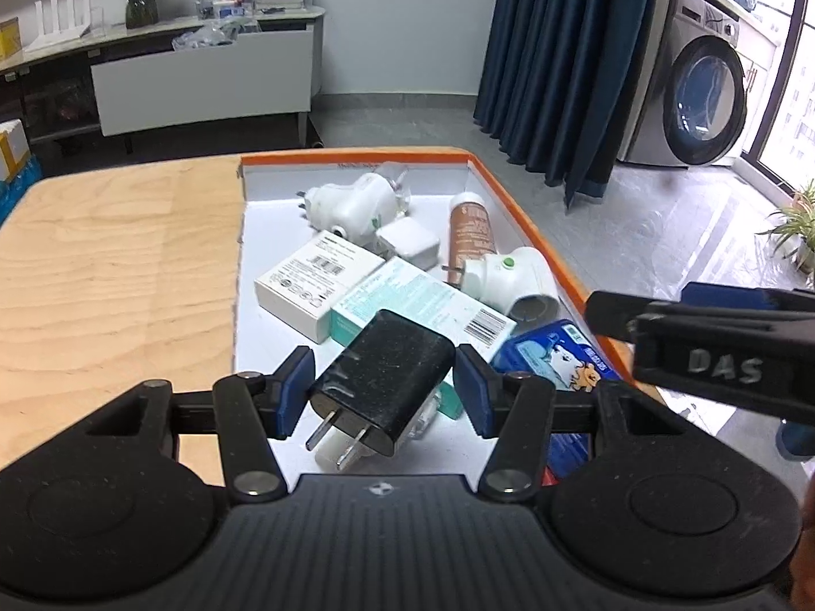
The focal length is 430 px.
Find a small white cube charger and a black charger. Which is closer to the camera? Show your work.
Small white cube charger: pixel (408, 242), depth ≈ 32.7 cm
Black charger: pixel (386, 379), depth ≈ 13.6 cm
Comparison: 13.6 < 32.7
Closer: black charger
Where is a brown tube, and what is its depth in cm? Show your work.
Location: (469, 233)
Edges: (448, 238), (494, 241)
Span in the image = √((494 - 448)² + (241 - 238)²) = 46 px
Real span ≈ 3.9 cm
Depth = focal length · real span / span in the image = 430 · 3.9 / 46 = 36.5 cm
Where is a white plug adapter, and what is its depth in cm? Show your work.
Location: (352, 211)
Edges: (351, 185), (367, 244)
Span in the image = √((367 - 351)² + (244 - 185)²) = 61 px
Real span ≈ 4.9 cm
Depth = focal length · real span / span in the image = 430 · 4.9 / 61 = 34.5 cm
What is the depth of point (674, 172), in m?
1.66
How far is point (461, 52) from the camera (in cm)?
160.8
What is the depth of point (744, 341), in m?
0.07
